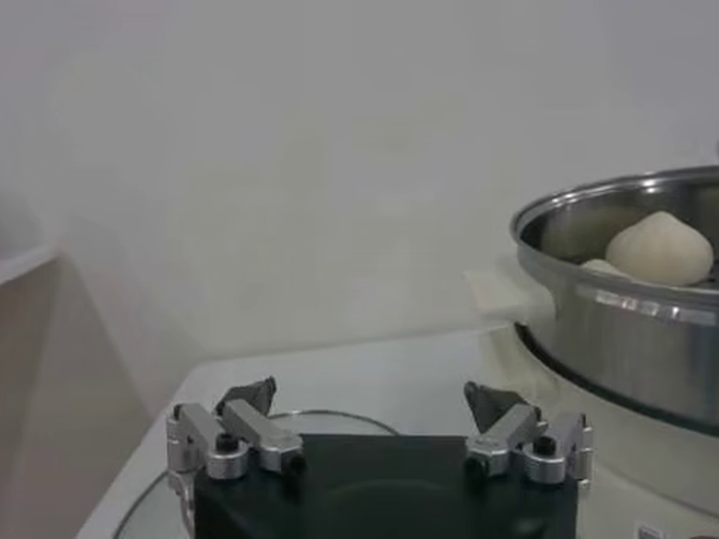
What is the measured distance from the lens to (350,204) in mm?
636

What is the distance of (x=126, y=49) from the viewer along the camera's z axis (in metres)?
0.59

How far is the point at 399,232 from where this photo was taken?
0.64 metres

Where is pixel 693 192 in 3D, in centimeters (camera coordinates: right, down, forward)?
(28.3, -6.5, 40.8)

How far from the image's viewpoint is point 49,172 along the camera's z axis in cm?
64.6

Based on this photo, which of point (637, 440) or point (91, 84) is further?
point (91, 84)

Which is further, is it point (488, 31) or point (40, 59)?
point (40, 59)

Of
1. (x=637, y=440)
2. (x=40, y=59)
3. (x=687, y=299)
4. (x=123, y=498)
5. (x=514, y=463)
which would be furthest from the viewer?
(x=40, y=59)

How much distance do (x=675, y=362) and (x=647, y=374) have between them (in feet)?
0.05

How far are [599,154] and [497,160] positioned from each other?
12.3 cm

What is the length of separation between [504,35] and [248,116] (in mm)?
321

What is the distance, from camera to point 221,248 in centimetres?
66.8

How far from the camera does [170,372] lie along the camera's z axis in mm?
742

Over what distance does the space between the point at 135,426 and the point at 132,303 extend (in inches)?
8.75

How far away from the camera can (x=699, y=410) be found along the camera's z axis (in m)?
0.23

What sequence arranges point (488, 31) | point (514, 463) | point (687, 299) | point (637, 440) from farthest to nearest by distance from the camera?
point (488, 31), point (637, 440), point (687, 299), point (514, 463)

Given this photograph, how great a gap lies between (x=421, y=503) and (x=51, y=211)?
0.71 metres

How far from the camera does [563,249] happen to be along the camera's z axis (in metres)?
0.41

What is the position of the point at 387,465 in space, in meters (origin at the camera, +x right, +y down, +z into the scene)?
(0.009, 0.060, 0.149)

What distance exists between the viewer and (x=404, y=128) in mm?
599

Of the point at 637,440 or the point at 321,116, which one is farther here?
the point at 321,116

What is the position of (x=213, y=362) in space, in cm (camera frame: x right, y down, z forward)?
(-21.7, 13.8, 71.1)

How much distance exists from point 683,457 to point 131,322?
0.69 metres
